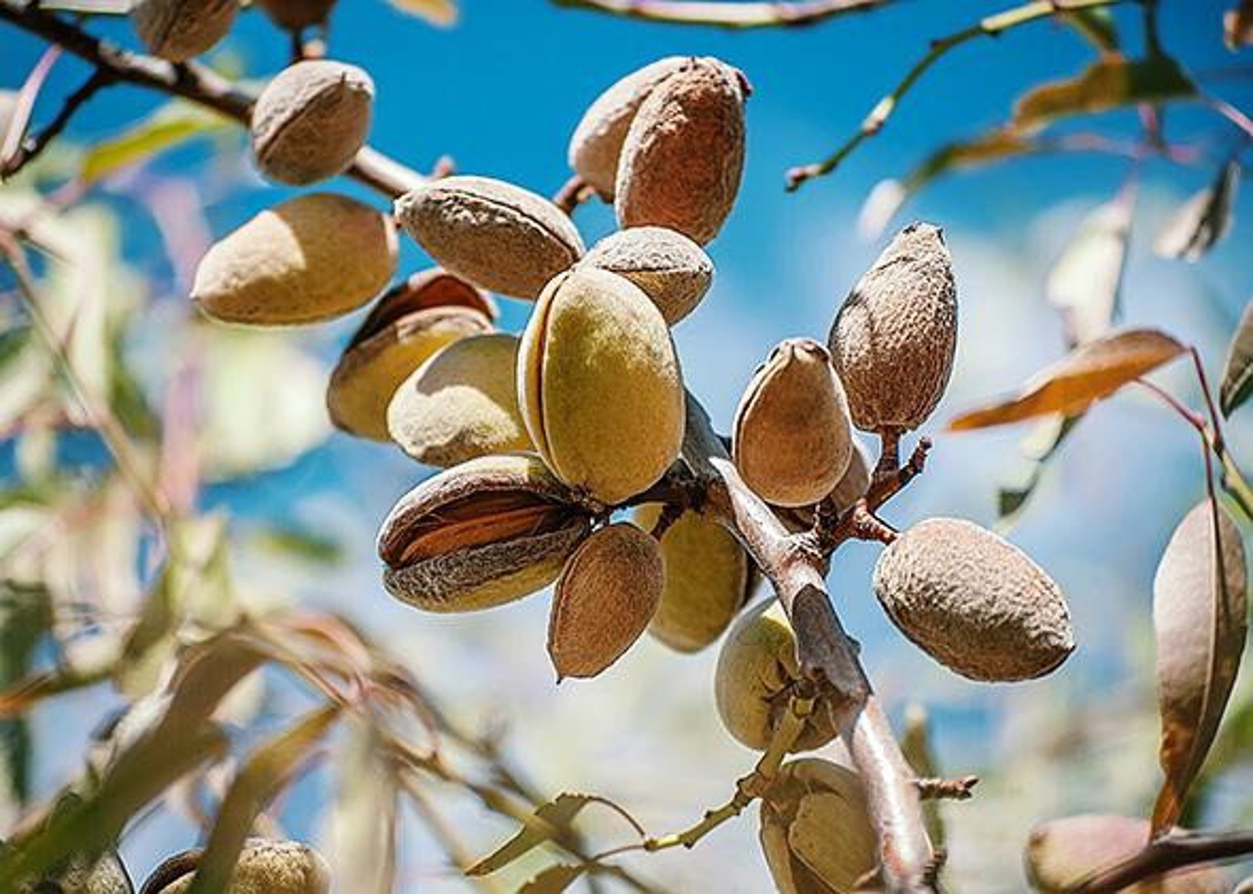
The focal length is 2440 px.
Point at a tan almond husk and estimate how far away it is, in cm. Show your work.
Position in the image: (899, 334)
Endpoints: (878, 430), (922, 224)
Span in the image = √((922 - 878)² + (430 - 224)²) = 211 px
Physical span ≈ 3.6 cm
Depth = focal length · physical span / span in the image = 2440 · 3.6 / 211 = 41.6 cm
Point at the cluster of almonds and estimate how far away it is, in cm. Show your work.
Position in the image: (627, 408)
Endpoints: (258, 115), (1035, 676)
Span in the image = √((1035 - 258)² + (676 - 115)²) = 958 px
Physical span ≈ 16.7 cm
Depth = focal length · physical span / span in the image = 2440 · 16.7 / 958 = 42.5 cm
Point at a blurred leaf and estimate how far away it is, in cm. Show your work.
Position in the image: (1079, 379)
Endpoints: (950, 430), (1173, 338)
Span in the image = √((1173 - 950)² + (430 - 338)²) = 241 px
Physical span ≈ 4.5 cm
Depth = focal length · physical span / span in the image = 2440 · 4.5 / 241 = 45.6 cm
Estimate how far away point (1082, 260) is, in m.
0.639
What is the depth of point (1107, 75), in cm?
57.5
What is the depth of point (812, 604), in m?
0.377
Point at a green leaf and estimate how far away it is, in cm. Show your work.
Position in the image: (1103, 90)
Endpoints: (1014, 111), (1183, 73)
Span in the image = √((1183 - 1014)² + (111 - 73)²) = 173 px
Physical span ≈ 4.1 cm
Depth = focal length · physical span / span in the image = 2440 · 4.1 / 173 = 57.8 cm
